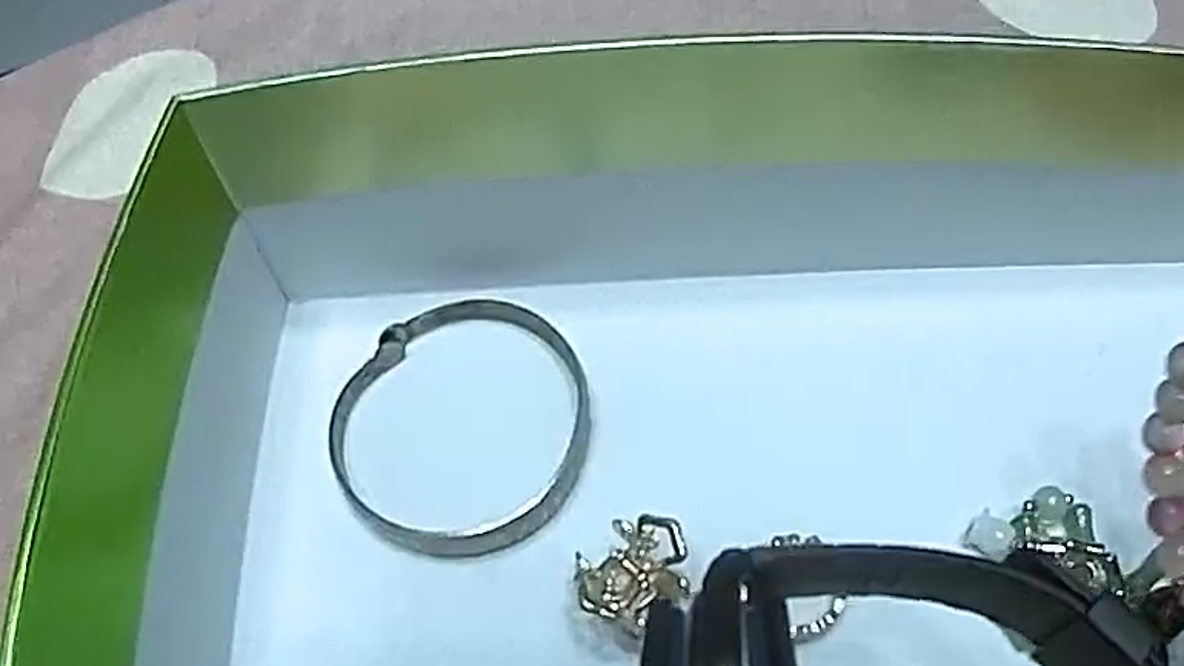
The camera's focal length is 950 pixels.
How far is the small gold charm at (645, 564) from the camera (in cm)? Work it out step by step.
Actual size ≈ 2.3 cm
Edges: (586, 613), (682, 535)
Apparent size = √((682 - 586)² + (613 - 535)²) = 124 px
Distance = focal length · actual size / apparent size = 950 · 2.3 / 124 = 17.6 cm
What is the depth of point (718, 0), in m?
0.285
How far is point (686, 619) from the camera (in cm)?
11.2
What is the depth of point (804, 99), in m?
0.178
